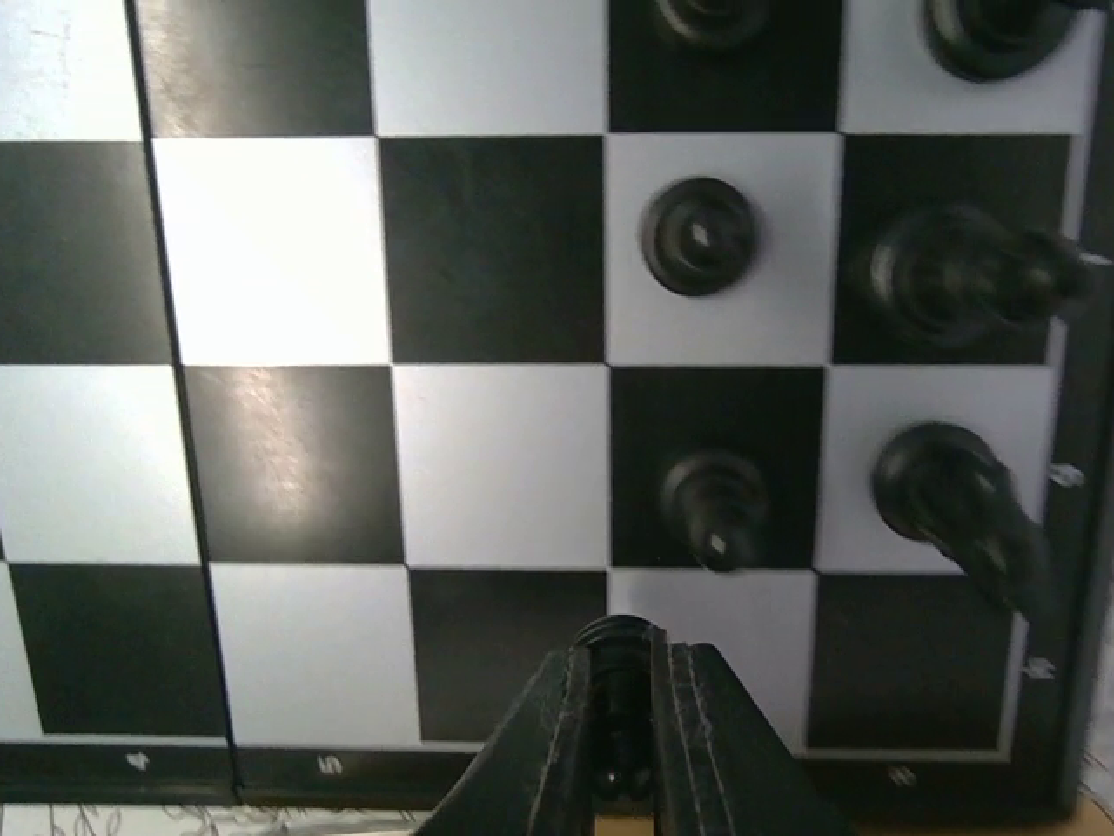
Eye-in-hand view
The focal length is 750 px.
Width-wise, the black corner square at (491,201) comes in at 3 cm.
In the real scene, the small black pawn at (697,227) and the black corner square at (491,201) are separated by 3 cm, point to point.
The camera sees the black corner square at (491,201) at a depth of 10 cm.
